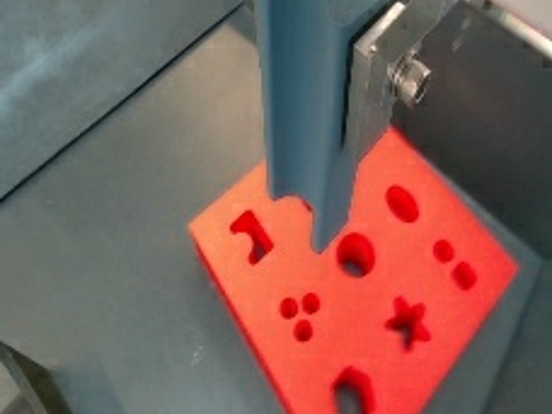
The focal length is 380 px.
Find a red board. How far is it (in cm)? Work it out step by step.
Location: (354, 337)
Endpoints: (262, 364), (459, 200)
Apparent size = sqrt((459 - 262)**2 + (364 - 200)**2) = 256 px
True size ~ 23.3 cm
Distance from the camera = focal length * true size / apparent size = 380 * 23.3 / 256 = 34.6 cm
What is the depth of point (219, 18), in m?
0.571
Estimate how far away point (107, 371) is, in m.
0.357
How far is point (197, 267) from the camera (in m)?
0.405
